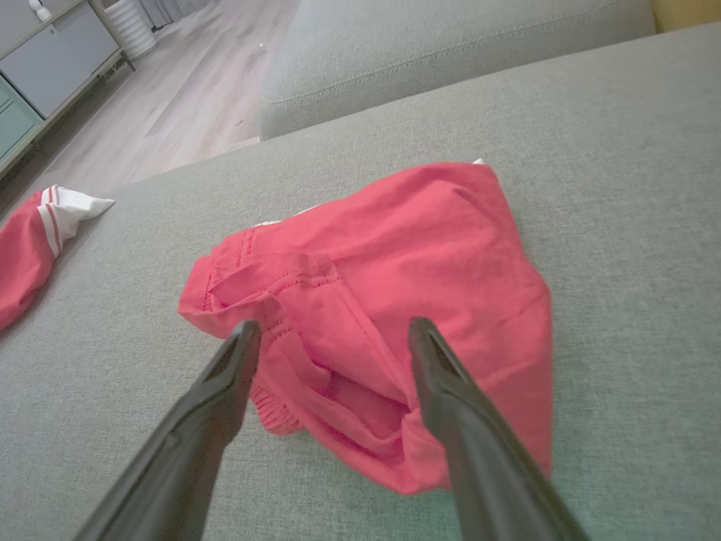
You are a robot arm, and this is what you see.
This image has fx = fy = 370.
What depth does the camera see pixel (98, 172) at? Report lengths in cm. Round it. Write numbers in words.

One hundred sixty-two centimetres.

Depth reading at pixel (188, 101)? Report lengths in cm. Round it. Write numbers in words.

One hundred eighty-one centimetres.

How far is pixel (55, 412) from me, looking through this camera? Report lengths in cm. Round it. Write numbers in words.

Twenty-four centimetres.

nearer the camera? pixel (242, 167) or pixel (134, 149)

Pixel (242, 167).

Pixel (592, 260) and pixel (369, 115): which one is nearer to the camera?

Pixel (592, 260).

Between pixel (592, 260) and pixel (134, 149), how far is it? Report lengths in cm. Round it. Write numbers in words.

One hundred ninety-three centimetres.

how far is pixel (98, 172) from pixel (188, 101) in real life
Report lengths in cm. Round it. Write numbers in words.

Fifty-five centimetres.

